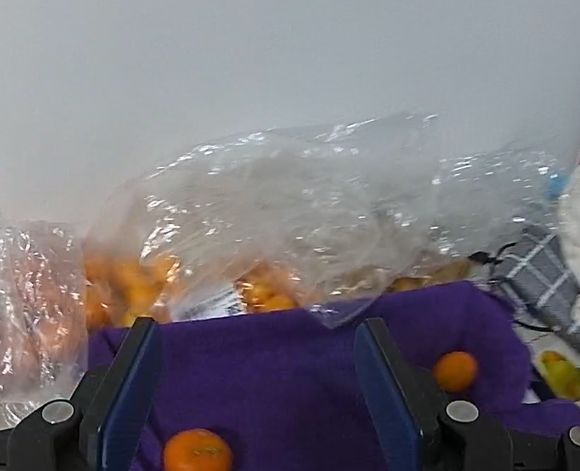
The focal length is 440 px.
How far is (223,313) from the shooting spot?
32.8 centimetres

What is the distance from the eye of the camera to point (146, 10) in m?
0.288

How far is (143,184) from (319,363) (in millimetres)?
203

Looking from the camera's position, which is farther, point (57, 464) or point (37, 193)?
point (37, 193)

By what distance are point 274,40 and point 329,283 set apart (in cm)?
20.6

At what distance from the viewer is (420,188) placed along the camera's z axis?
0.372 m

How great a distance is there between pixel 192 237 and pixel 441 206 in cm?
21.3

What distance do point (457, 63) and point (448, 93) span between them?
0.035 m

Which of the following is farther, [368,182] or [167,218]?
[368,182]

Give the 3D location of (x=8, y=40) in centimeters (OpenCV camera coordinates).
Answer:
(-21.4, -14.9, 25.7)

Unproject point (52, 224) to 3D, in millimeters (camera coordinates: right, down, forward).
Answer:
(-190, -7, 312)

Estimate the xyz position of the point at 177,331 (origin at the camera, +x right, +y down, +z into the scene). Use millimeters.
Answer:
(-83, 71, 309)

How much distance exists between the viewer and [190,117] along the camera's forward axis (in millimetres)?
348

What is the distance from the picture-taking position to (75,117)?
312mm

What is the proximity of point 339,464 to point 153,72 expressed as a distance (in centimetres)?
32.2

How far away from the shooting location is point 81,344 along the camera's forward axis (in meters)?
0.280

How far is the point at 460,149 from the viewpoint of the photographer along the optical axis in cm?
47.7

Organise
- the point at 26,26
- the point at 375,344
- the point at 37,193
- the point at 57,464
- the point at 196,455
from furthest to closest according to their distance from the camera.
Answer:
the point at 37,193 → the point at 26,26 → the point at 196,455 → the point at 375,344 → the point at 57,464

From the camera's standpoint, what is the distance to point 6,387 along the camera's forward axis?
0.255 meters

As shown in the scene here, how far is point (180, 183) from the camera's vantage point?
348 millimetres

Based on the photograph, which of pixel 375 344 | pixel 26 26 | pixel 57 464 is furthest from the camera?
pixel 26 26

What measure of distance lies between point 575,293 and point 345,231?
0.255 metres

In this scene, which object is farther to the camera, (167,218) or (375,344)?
(167,218)
